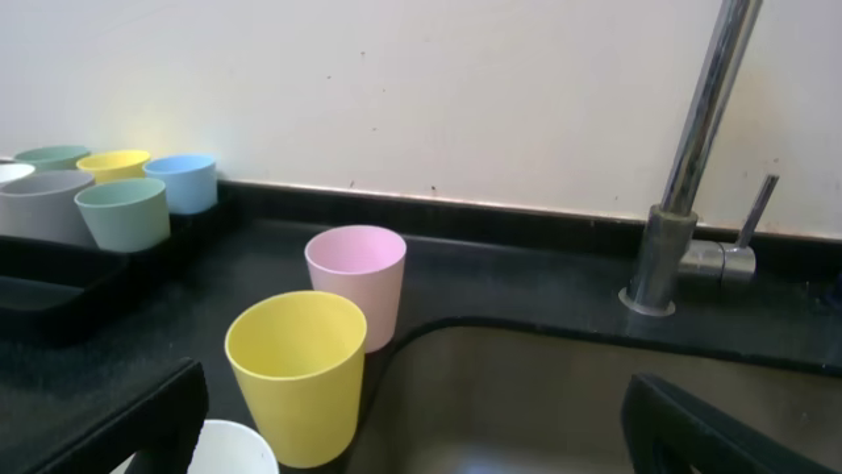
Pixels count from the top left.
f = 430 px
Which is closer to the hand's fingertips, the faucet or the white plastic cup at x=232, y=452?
white plastic cup
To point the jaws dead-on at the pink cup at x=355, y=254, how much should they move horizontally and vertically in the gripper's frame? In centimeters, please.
left: 5.6 / down: 10.3
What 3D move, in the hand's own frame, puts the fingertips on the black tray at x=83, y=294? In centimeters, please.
left: 26.8 / down: 12.3 / forward: 19.9
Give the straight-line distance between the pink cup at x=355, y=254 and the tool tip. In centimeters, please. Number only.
25.9
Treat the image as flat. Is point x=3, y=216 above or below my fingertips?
above
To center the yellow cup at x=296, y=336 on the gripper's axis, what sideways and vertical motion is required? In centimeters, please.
left: 7.9 / down: 10.6
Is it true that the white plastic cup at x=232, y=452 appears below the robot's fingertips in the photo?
yes
